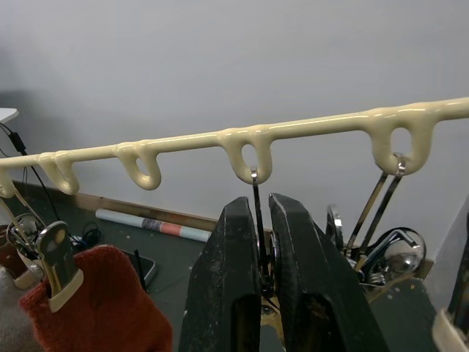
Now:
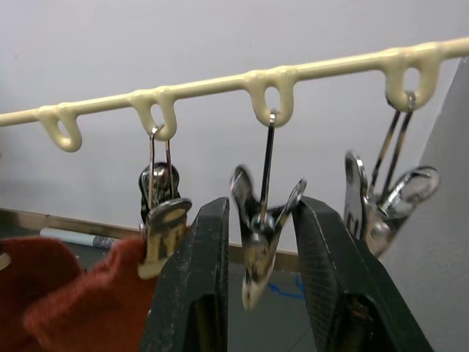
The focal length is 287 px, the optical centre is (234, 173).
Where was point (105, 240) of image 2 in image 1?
[152, 223]
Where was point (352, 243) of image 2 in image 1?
on the gripper
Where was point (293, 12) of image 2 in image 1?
out of view
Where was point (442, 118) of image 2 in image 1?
out of view
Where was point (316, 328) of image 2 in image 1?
on the gripper
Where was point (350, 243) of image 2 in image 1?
on the gripper
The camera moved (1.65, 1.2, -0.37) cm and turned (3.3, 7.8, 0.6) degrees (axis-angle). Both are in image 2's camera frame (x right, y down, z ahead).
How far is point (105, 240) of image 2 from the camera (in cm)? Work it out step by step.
In image 1: (152, 223)
Lens distortion: small
With the camera's turn undone = (152, 223) rotated by (-3.3, -7.8, -0.6) degrees = (107, 244)
Parallax in y = 244 − 240 = 4 px, too small to triangulate
Estimated depth ≈ 106.9 cm
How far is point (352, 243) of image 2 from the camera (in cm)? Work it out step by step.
In image 1: it moves with the camera, so can't triangulate
Estimated depth ≈ 7.2 cm
